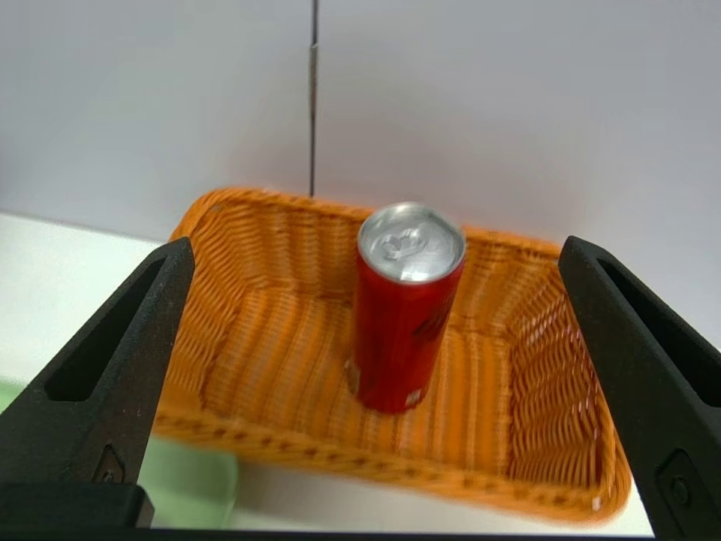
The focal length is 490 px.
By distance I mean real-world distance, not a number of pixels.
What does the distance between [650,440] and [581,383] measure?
24.0 cm

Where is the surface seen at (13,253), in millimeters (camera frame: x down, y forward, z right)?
(-16, 432, -322)

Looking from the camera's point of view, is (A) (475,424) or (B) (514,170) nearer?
(B) (514,170)

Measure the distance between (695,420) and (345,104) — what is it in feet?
0.93

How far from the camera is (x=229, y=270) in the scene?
0.39m

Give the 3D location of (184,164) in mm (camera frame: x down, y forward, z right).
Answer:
(-83, 379, -140)

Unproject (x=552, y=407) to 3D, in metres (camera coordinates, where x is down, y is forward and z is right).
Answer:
(0.090, 0.324, 0.125)

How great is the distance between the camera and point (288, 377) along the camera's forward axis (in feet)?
1.21

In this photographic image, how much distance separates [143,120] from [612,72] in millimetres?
309

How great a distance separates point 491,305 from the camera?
39.5 cm

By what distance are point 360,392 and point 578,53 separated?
25.2 cm

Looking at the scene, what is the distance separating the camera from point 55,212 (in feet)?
1.47

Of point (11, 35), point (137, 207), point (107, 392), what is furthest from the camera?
point (137, 207)

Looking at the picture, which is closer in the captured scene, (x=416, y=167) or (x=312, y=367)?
(x=416, y=167)

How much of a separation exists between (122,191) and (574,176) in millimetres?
357

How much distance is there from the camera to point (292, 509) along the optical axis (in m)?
0.31

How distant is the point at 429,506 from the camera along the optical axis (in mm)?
322

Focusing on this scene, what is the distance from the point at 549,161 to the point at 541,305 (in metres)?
0.11

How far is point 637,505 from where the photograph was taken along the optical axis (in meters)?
0.34

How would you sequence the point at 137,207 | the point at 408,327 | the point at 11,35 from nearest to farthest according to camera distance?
the point at 408,327 → the point at 11,35 → the point at 137,207

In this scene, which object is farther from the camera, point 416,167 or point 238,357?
point 238,357

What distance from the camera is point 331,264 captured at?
40.1 cm

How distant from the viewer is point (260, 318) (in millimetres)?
402
